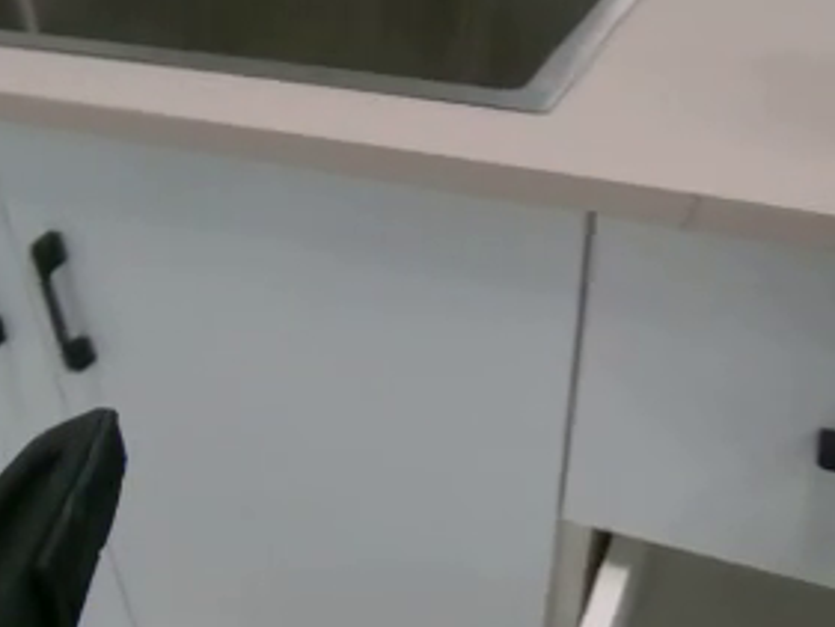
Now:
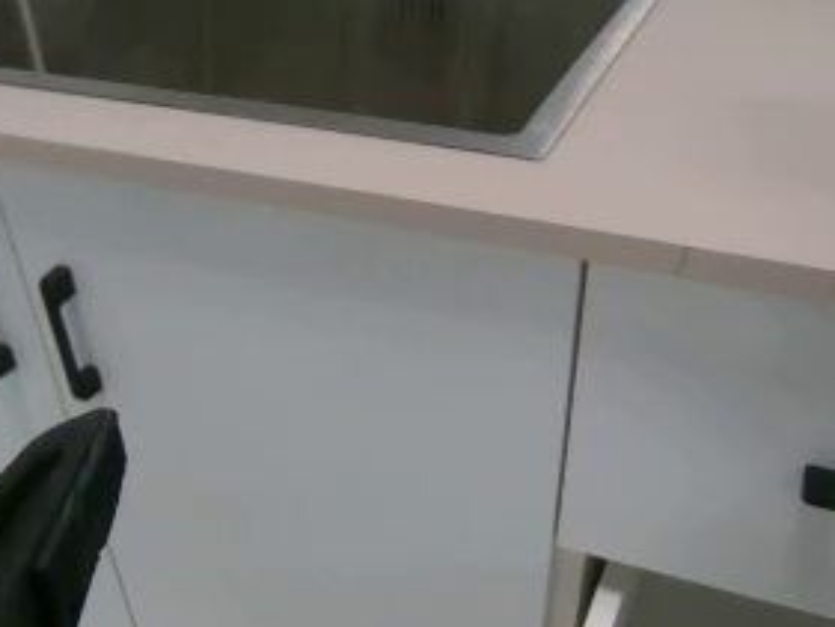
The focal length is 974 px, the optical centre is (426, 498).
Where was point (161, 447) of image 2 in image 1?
[161, 420]
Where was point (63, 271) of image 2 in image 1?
[55, 237]
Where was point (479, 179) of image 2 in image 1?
[482, 132]
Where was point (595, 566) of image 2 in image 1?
[601, 539]
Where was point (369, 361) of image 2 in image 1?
[369, 325]
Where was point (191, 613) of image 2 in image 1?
[188, 595]
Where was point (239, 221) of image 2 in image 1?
[234, 179]
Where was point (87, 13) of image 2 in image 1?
out of view
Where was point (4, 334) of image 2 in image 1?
out of view
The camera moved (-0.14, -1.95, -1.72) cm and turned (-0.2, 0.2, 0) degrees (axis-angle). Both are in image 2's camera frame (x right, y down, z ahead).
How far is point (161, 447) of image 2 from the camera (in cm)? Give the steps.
Match in image 1: (161, 420)
Lens distortion: small
With the camera's turn undone = (161, 420) rotated by (0.2, -0.2, 0) degrees = (157, 417)
Disparity in y = 417 - 447 = -30 px
Pixels from centre = 417 - 498 = -81 px
Depth = (focal length × move down - pixels from centre × move ahead) / disparity = (974 × (-1.95) - (-81) × (-1.72)) / (-30) = (-1899.3 - 139.32) / (-30) = -2038.62 / (-30) = 68.0 cm
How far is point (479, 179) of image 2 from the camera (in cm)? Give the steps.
Match in image 1: (482, 132)
Lens distortion: small
With the camera's turn undone = (482, 132) rotated by (0.2, -0.2, 0) degrees = (479, 128)
Disparity in y = 128 - 179 = -51 px
Pixels from centre = 128 - 498 = -370 px
Depth = (focal length × move down - pixels from centre × move ahead) / disparity = (974 × (-1.95) - (-370) × (-1.72)) / (-51) = (-1899.3 - 636.4) / (-51) = -2535.7 / (-51) = 49.7 cm
